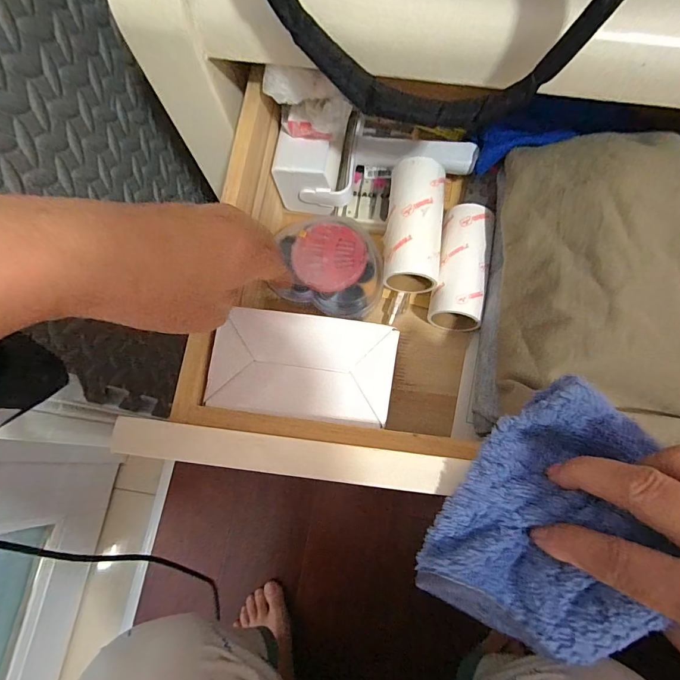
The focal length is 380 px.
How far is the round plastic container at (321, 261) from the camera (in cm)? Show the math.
Edges: (275, 289), (380, 289)
Actual size ≈ 9.3 cm
Apparent size = 380 − 275 = 105 px
Depth = focal length × actual size ÷ apparent size = 380 × 9.3 ÷ 105 = 33.7 cm
